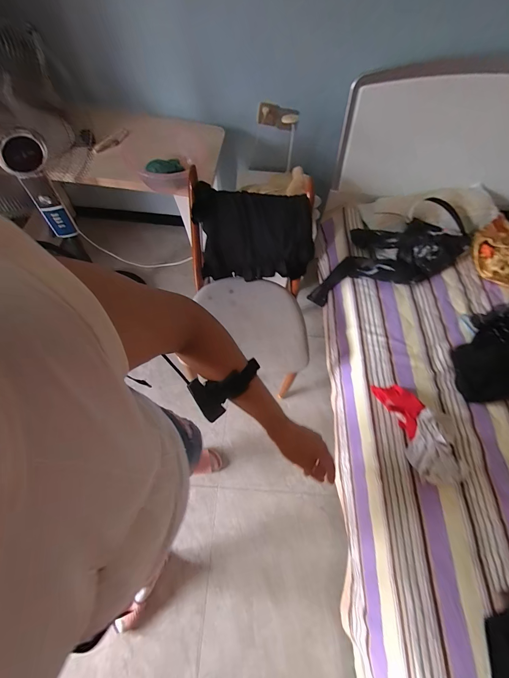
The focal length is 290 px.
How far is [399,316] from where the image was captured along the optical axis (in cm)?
121.8

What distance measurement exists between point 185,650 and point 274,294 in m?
1.332

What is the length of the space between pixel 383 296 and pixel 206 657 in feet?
4.945

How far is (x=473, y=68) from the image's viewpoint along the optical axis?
4.402 feet

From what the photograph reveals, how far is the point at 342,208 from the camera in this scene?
1.553m

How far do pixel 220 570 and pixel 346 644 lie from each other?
49.2 centimetres

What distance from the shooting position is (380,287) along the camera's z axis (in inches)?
50.23

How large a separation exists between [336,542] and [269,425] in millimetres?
997

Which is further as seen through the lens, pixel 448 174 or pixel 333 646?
pixel 448 174

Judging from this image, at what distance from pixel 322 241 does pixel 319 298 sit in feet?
1.055

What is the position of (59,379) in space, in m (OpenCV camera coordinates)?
(-0.128, 0.027, 0.193)

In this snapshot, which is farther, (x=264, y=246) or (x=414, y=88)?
(x=414, y=88)

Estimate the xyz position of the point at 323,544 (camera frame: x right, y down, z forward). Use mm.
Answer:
(273, 808, 1156)

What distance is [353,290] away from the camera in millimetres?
1305

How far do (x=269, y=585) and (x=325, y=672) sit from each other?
0.292m

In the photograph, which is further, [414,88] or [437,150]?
[437,150]

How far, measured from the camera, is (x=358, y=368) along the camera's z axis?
3.846ft

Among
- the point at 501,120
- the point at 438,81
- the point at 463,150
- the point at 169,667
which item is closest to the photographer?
the point at 169,667

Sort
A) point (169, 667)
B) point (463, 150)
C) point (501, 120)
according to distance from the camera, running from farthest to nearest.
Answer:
point (463, 150) > point (501, 120) > point (169, 667)

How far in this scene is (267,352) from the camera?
116.5cm

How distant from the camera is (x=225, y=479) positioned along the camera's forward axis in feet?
4.216

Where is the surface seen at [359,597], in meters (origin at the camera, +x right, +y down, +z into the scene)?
(0.337, 0.831, 0.945)

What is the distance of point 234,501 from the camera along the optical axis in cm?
125.8
